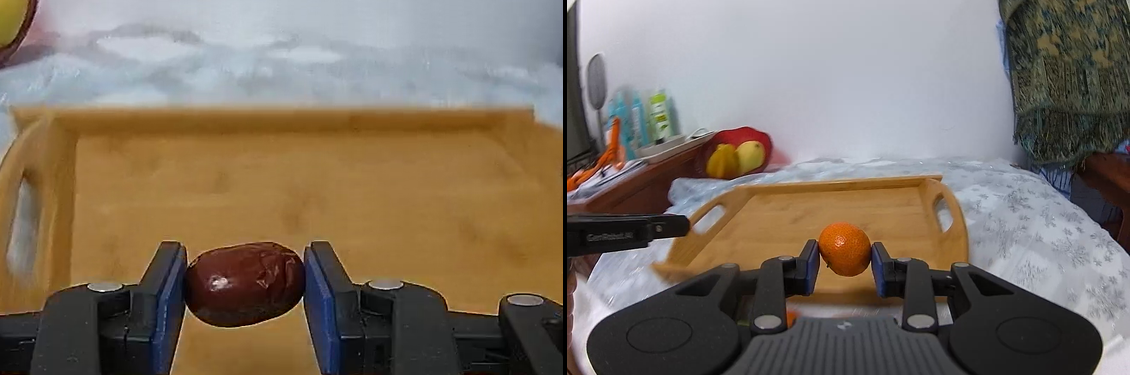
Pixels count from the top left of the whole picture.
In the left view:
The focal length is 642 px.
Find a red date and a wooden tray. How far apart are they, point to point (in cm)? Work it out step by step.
Red date: at (245, 286), depth ≈ 13.7 cm
Wooden tray: at (426, 164), depth ≈ 41.2 cm
Gap in the image plane ≈ 11.8 cm
Depth gap = 41.2 - 13.7 = 27.5 cm
Straight-line distance = √(gap in the image plane² + depth gap²) = √(11.8² + 27.5²) = 29.9 cm
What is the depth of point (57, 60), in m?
0.571
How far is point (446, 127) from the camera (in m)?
0.456
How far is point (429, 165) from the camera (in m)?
0.412
